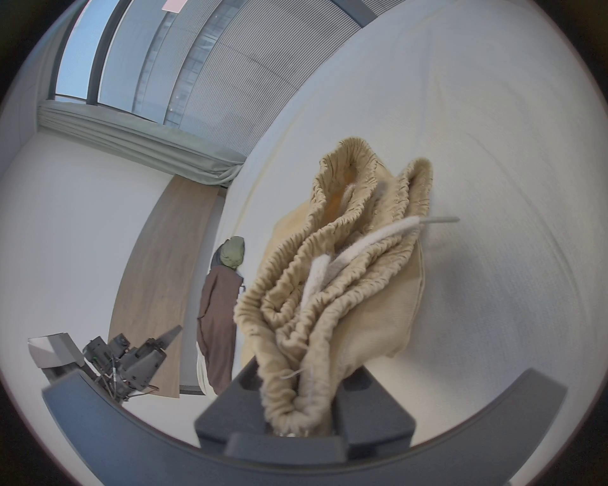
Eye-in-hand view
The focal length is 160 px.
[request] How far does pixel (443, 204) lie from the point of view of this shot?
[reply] 0.110 meters.
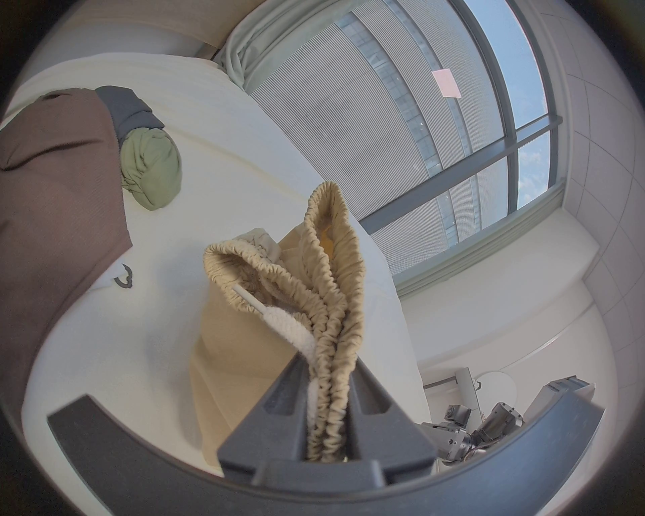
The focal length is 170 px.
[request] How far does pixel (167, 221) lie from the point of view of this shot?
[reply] 0.183 meters.
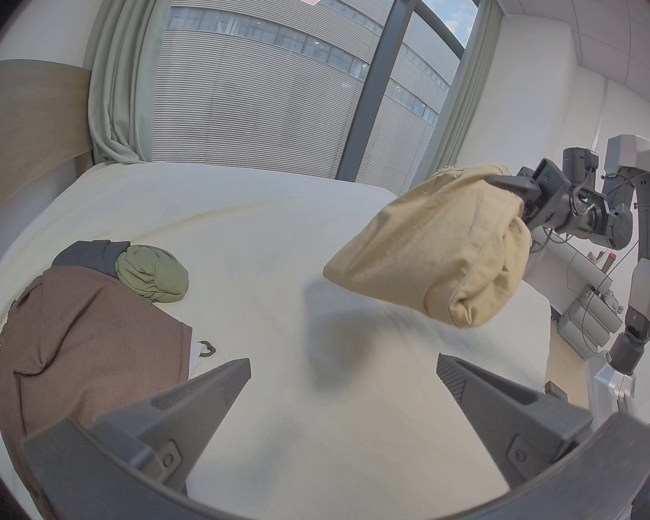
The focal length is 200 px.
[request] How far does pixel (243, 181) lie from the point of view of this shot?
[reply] 0.778 meters.
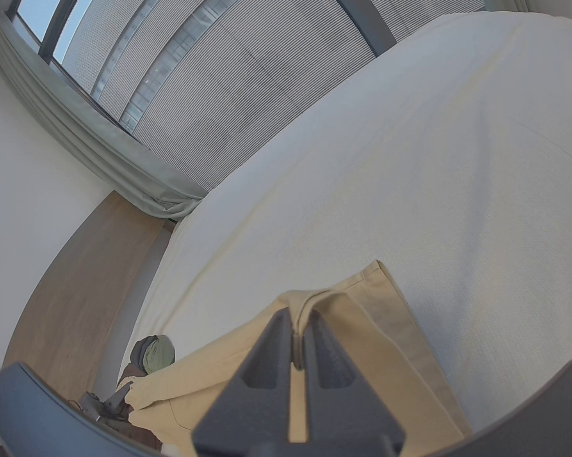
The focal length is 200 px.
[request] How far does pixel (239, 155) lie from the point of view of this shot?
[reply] 1.107 meters.
